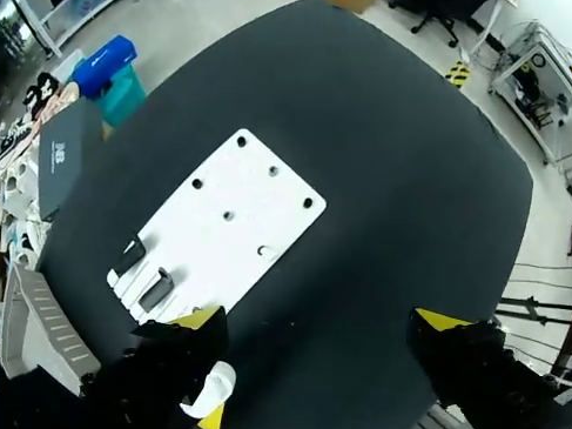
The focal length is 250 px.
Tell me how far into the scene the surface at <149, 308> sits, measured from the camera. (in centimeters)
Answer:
About 26.0 centimeters from the camera.
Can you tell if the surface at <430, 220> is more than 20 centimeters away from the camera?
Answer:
yes
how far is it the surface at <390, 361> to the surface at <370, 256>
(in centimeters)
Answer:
Best guess: 16.0 centimeters.
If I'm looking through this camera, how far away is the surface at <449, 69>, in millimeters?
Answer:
Close to 1370 millimeters.
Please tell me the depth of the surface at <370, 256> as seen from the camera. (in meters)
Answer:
Depth: 0.311 meters.
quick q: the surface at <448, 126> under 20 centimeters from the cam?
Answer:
no
